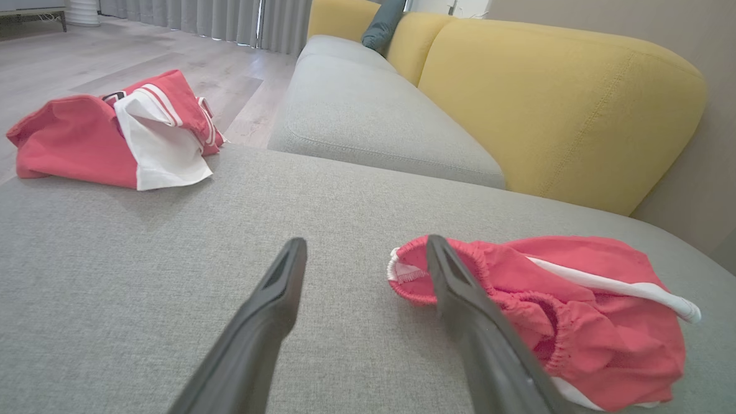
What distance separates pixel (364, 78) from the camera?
45.0 inches
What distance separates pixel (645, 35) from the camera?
32.3 inches
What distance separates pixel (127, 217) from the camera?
9.9 inches
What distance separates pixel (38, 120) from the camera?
11.2 inches
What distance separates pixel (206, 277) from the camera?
8.6 inches
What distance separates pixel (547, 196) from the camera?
28.1 inches
